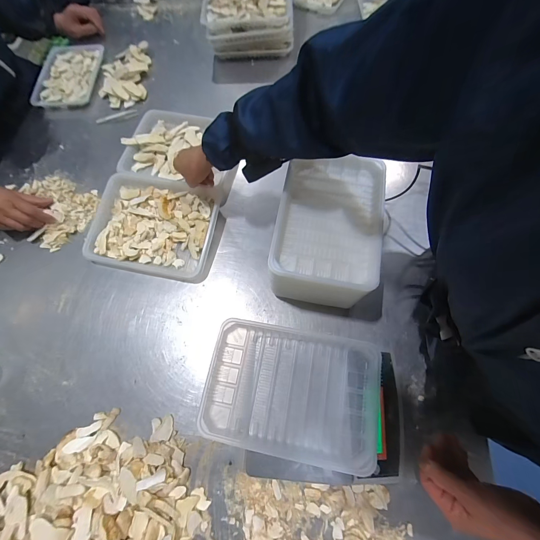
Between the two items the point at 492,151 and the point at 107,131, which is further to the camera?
the point at 107,131

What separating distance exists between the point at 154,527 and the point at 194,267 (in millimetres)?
415

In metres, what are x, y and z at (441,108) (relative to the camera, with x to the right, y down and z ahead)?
(0.129, -0.121, 0.201)

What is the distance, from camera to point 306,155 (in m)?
0.348

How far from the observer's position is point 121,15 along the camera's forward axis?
845 millimetres

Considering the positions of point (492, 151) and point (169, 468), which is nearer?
point (492, 151)

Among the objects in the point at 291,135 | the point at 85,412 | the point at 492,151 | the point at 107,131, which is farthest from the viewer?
the point at 107,131

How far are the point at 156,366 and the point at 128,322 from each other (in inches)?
4.20

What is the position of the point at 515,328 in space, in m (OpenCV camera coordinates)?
(0.188, 0.045, 0.205)

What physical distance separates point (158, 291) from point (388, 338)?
1.496 ft

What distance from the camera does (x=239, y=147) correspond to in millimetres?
390

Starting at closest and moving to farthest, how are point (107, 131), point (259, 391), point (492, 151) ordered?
1. point (492, 151)
2. point (259, 391)
3. point (107, 131)

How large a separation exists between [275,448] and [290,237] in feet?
0.974

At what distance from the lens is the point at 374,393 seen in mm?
376

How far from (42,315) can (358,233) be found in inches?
24.05

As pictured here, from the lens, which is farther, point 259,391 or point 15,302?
point 15,302

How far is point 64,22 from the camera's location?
77.8 cm

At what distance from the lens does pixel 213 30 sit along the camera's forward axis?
712 millimetres

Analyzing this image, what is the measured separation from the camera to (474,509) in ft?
0.934

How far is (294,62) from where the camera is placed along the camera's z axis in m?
0.795

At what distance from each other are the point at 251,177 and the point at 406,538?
605 millimetres

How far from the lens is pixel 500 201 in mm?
182

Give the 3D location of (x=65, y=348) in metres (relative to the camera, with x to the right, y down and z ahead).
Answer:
(-0.387, 0.148, 0.507)
